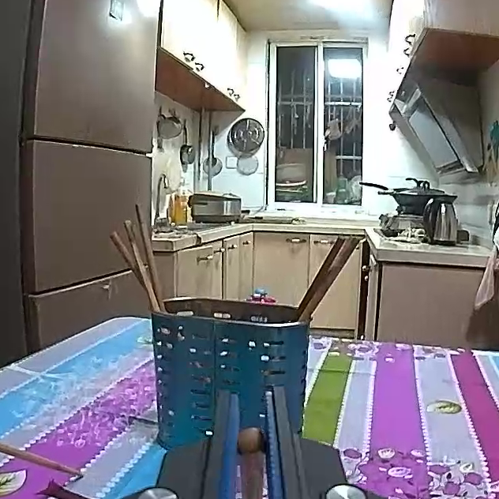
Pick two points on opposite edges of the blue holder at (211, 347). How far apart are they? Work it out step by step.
Actual size ~ 14.3 cm
Edges: (155, 375), (305, 366)
Apparent size = sqrt((305 - 155)**2 + (375 - 366)**2) = 150 px
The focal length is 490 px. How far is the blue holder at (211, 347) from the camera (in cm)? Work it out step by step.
Depth = focal length * actual size / apparent size = 490 * 14.3 / 150 = 46.7 cm
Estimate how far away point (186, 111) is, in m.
3.342
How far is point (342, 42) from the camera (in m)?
3.423
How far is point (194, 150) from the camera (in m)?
3.535
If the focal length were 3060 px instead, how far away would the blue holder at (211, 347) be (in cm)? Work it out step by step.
Depth = focal length * actual size / apparent size = 3060 * 14.3 / 150 = 291.7 cm
